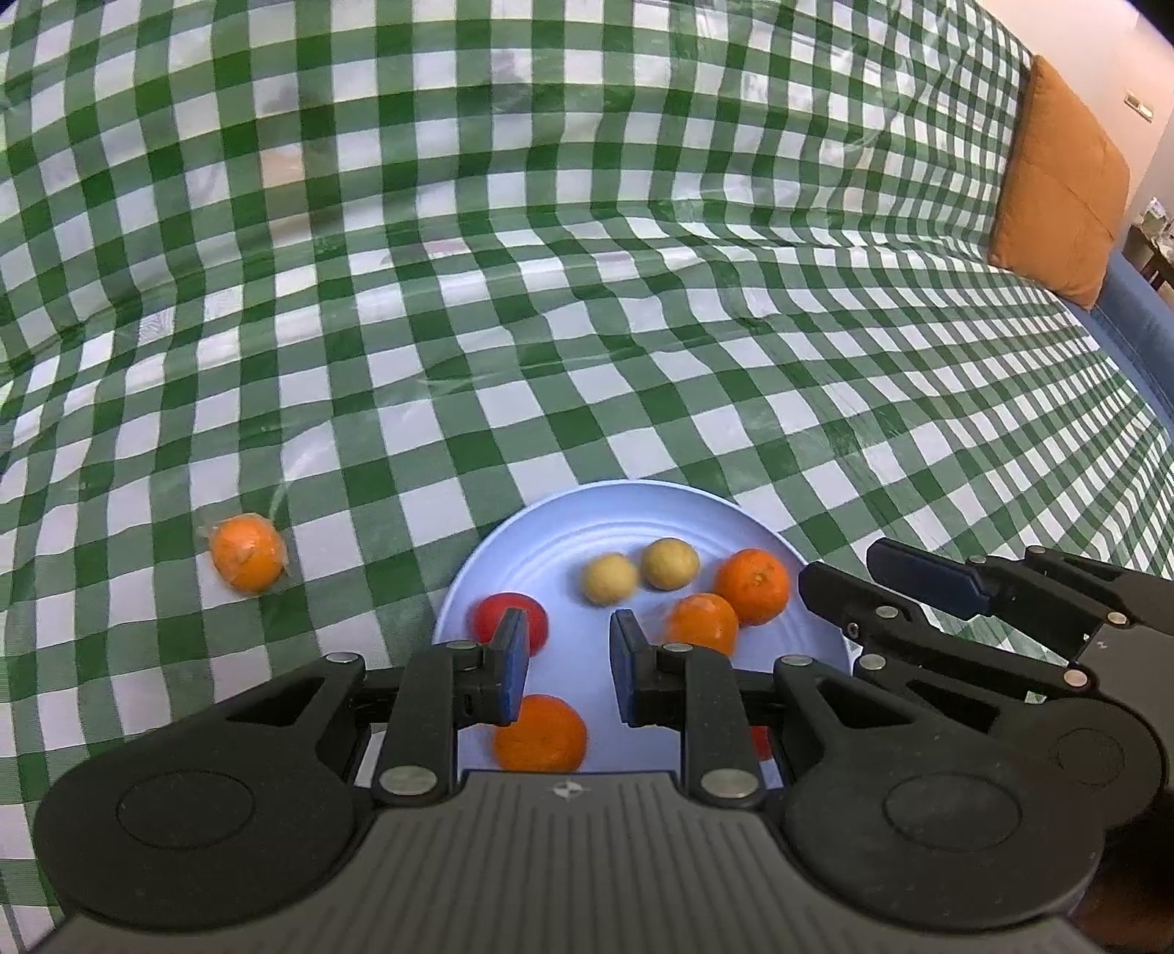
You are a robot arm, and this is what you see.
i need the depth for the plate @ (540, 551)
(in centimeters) Its depth is about 26.5 cm.
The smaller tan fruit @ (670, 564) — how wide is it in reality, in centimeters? Somewhere near 2.9 cm.
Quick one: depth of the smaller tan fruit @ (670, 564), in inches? Approximately 10.2 in.
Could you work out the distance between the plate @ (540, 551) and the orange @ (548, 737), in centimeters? Approximately 9.5 cm.
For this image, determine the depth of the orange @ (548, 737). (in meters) It's about 0.197 m away.
